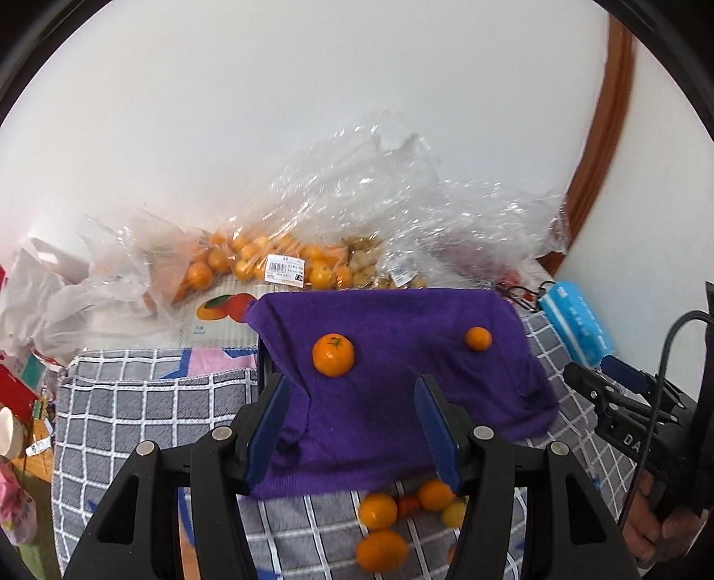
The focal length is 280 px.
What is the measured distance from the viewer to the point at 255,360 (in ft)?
0.93

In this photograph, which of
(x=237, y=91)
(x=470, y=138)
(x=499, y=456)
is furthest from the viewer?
(x=470, y=138)

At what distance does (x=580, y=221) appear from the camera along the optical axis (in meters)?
0.47

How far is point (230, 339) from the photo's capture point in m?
0.30

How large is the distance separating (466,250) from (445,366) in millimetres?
158

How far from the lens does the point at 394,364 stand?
0.30 metres

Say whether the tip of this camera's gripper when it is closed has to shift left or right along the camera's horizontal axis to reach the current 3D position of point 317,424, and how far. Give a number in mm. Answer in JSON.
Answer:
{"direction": "left", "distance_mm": 32}

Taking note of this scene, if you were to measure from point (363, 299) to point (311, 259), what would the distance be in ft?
0.29

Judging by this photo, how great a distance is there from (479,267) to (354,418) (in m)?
0.28

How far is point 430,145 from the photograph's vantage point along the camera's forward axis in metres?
0.36

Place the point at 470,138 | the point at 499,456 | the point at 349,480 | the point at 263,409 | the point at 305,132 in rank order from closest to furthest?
the point at 499,456 → the point at 263,409 → the point at 349,480 → the point at 305,132 → the point at 470,138

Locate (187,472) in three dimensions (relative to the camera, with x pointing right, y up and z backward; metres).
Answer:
(-0.049, -0.048, -0.060)

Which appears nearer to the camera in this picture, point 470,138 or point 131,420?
point 131,420

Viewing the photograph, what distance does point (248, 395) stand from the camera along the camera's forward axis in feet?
0.82

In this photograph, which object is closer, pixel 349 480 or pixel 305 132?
pixel 349 480

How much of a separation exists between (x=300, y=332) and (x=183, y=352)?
0.14m

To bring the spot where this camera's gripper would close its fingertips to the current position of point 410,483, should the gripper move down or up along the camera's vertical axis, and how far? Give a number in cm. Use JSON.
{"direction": "down", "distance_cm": 12.7}

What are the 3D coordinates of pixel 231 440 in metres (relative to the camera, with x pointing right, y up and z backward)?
(-0.036, -0.039, -0.070)

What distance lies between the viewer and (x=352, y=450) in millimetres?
231

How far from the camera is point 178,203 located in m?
0.33

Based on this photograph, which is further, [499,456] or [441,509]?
[441,509]

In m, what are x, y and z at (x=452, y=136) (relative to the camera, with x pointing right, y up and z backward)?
(0.160, 0.276, -0.354)

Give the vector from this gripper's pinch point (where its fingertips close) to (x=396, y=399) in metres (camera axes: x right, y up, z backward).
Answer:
(0.046, -0.059, -0.142)

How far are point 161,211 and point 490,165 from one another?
56.0 cm

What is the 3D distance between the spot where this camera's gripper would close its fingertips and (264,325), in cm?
17.2

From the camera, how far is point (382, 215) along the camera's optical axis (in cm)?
35.6

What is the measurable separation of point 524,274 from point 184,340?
1.831ft
